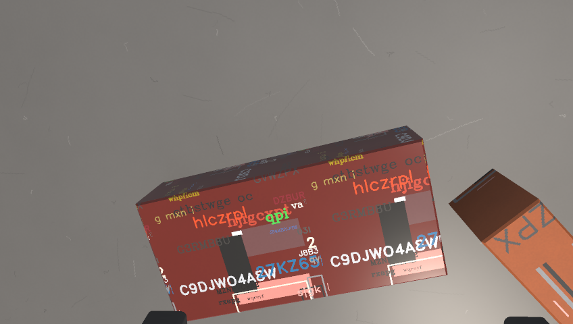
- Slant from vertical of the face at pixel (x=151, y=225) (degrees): 90°
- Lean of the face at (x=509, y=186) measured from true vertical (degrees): 0°
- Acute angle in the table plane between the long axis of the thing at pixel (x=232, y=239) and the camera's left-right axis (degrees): 15°
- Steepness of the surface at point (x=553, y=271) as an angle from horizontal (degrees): 0°
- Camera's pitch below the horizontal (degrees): 74°
